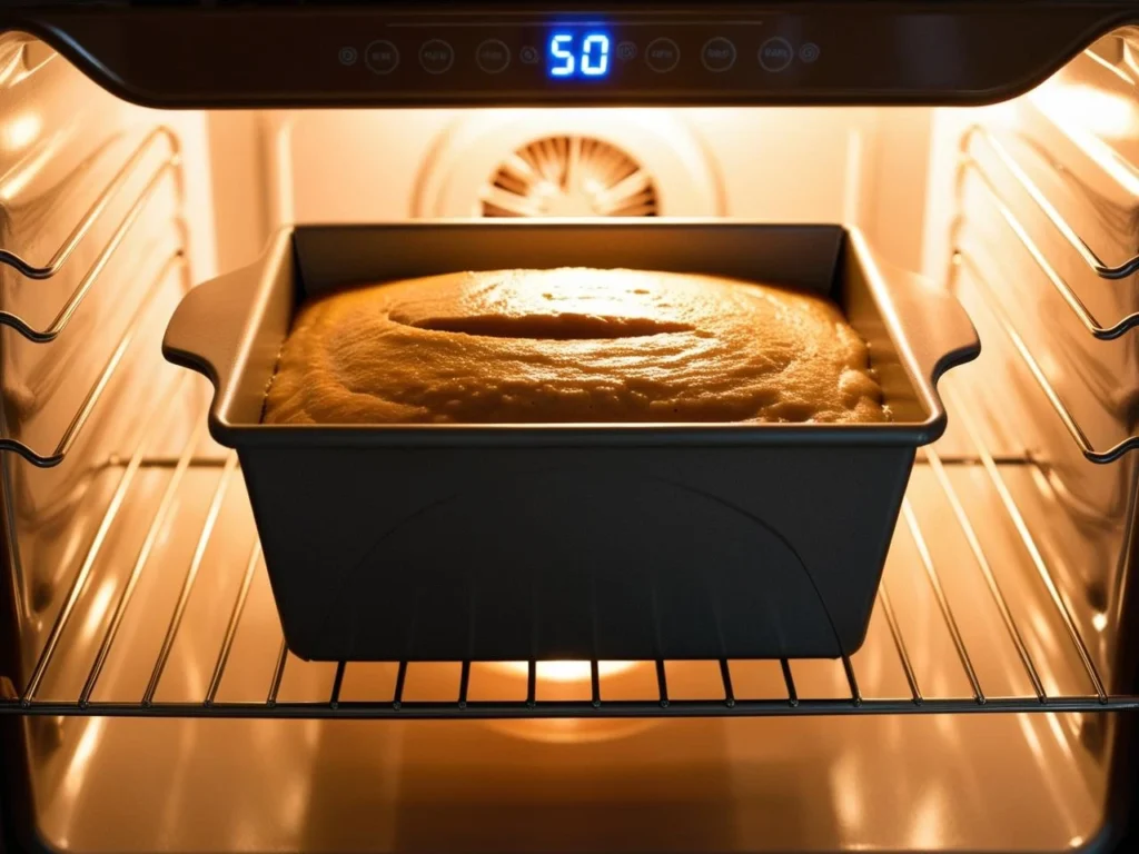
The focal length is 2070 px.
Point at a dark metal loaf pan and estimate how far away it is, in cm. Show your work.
Position in the image: (578, 483)
Edges: (243, 466), (909, 472)
Span in pixels = sqrt((909 - 243)^2 + (472 - 466)^2) = 666 px
Real span ≈ 24.1 cm
Distance from the camera = focal length * real span / span in pixels = 2070 * 24.1 / 666 = 74.9 cm
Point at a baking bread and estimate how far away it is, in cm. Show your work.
Position in the image: (568, 354)
Edges: (281, 354), (864, 349)
Span in pixels = sqrt((864 - 281)^2 + (354 - 349)^2) = 583 px
Real span ≈ 22.8 cm
Distance from the camera = focal length * real span / span in pixels = 2070 * 22.8 / 583 = 81.0 cm
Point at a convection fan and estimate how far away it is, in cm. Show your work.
Position in the image: (568, 167)
Edges: (421, 169), (714, 164)
Span in pixels = sqrt((714 - 421)^2 + (169 - 164)^2) = 293 px
Real span ≈ 13.3 cm
Distance from the camera = focal length * real span / span in pixels = 2070 * 13.3 / 293 = 94.0 cm
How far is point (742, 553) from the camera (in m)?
0.746
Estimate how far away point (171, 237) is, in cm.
95.1
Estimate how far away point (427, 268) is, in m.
0.896
